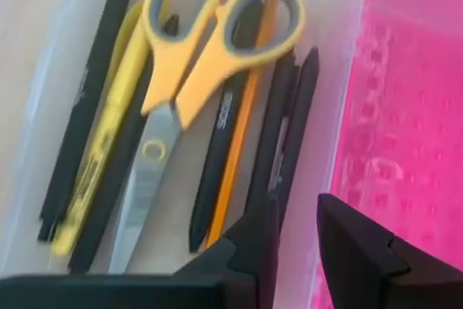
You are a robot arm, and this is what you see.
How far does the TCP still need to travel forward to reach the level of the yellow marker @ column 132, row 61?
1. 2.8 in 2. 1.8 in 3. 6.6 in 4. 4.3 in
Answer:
1
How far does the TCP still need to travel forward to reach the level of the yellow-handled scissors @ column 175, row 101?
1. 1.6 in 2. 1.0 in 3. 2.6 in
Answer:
3
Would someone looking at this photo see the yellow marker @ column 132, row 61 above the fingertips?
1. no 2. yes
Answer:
2
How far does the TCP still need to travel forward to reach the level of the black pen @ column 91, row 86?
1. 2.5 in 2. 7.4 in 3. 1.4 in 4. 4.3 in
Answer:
1
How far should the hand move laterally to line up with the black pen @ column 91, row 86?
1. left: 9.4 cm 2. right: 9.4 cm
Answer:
1
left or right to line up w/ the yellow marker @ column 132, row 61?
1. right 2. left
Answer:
2
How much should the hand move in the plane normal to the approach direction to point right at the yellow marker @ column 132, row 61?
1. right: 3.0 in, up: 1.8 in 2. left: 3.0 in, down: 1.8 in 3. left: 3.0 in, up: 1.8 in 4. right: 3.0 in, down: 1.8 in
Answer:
3
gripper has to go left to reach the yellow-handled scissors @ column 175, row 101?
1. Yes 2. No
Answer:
1
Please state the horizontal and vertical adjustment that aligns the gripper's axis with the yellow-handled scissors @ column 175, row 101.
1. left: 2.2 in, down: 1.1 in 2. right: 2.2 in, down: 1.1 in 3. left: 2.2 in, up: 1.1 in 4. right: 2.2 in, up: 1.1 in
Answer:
3
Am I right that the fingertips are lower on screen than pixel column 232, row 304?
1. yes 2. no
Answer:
2
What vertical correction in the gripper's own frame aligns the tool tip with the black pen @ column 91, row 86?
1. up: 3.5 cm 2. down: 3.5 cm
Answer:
1
